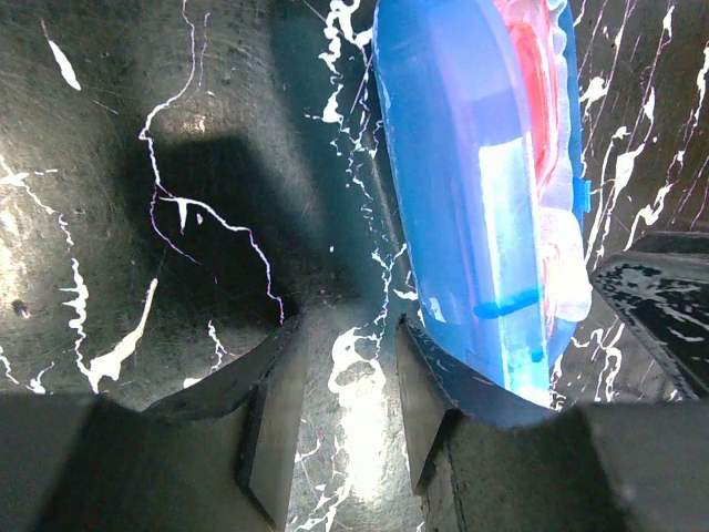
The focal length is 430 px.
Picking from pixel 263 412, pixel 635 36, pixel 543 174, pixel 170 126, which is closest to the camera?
pixel 263 412

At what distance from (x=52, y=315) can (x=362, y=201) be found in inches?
3.78

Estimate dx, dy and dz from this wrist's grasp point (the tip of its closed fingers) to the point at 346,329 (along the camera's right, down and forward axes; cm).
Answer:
(-0.2, 0.3, 1.3)

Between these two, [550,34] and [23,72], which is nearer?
[23,72]

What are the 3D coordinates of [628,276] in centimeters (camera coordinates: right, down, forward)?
(7.1, 0.2, 11.2)

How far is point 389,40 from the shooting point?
0.110 metres

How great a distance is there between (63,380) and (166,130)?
0.252 feet

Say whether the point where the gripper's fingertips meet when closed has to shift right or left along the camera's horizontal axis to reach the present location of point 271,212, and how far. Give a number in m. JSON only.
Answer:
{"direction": "left", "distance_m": 0.024}

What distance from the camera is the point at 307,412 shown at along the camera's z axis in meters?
0.169

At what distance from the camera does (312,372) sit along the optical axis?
0.163 m

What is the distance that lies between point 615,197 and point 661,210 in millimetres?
46

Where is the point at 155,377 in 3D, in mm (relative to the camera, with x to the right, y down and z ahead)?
(-63, 34, 135)

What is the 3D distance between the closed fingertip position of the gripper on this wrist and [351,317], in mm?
12

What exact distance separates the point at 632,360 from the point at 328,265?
24.2cm

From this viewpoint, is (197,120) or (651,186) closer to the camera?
(197,120)

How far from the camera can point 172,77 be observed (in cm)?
10.8

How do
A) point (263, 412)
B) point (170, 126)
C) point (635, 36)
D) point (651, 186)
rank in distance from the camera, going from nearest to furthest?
point (263, 412), point (170, 126), point (635, 36), point (651, 186)

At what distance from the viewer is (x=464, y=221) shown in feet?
0.385

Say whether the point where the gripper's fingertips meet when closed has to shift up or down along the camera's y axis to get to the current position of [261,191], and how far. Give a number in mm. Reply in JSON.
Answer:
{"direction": "up", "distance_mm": 43}

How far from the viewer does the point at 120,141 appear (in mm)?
107

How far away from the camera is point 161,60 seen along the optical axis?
0.105m

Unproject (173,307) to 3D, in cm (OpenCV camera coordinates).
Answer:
(-5.5, 1.1, 12.9)

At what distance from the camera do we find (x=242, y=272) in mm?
135

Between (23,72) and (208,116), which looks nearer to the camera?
(23,72)

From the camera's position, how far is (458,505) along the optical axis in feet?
0.220

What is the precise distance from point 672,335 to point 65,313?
15.8cm
